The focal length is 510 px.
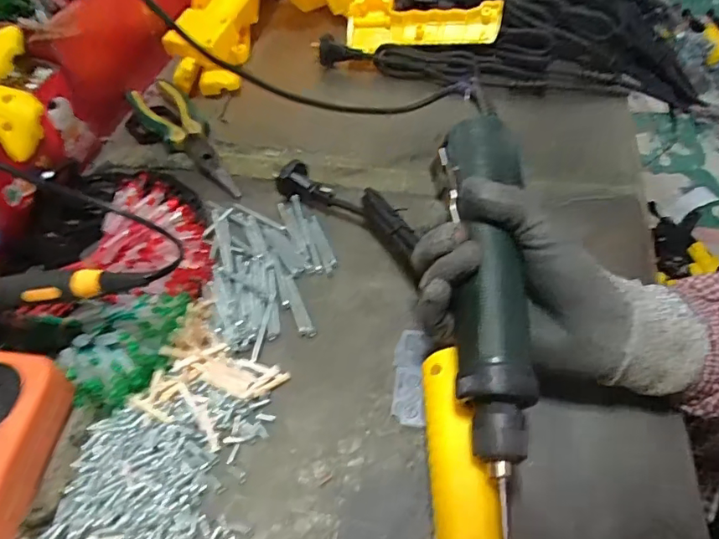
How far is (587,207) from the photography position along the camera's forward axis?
42.3cm

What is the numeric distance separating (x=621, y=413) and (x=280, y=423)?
0.215 meters

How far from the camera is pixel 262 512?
294 mm

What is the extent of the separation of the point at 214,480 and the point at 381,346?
138mm

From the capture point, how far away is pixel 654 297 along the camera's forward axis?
0.296 m

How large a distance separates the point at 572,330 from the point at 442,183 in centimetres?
11.8

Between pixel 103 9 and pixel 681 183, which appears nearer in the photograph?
pixel 103 9

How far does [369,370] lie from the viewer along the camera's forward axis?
35.1cm

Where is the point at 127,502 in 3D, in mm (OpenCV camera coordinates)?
(-135, 136, 295)

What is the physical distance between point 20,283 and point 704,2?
2.413 meters

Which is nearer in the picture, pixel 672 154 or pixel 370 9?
pixel 370 9

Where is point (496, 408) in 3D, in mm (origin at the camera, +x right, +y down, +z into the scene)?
(69, 70, 258)

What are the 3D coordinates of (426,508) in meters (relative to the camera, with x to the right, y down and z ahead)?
(0.039, 0.138, 0.292)

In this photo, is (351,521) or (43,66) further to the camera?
(43,66)

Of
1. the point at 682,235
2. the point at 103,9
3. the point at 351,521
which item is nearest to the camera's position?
the point at 351,521

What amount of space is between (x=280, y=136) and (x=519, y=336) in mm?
327

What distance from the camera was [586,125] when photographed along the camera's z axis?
527mm

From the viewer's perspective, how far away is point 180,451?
0.313 m

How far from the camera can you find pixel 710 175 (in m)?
1.446

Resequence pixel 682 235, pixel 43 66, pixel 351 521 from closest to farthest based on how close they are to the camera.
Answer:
1. pixel 351 521
2. pixel 43 66
3. pixel 682 235

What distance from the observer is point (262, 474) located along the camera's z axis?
0.307 meters

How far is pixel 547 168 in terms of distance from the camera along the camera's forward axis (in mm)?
453

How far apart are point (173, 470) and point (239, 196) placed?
238 mm
